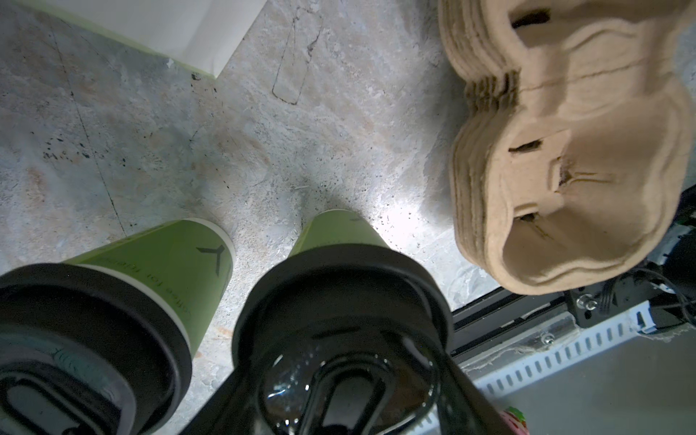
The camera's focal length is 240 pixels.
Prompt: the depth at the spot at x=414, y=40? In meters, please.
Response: ~0.167 meters

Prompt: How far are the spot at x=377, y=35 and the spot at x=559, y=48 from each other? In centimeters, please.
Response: ~10.4 centimeters

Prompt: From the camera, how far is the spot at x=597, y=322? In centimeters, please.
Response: ~23.8 centimeters

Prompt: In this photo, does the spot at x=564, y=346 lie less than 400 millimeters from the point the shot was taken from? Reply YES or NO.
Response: YES

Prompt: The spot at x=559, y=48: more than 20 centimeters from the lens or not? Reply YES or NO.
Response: NO

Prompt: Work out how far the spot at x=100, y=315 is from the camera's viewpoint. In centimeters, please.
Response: ~9.5 centimeters

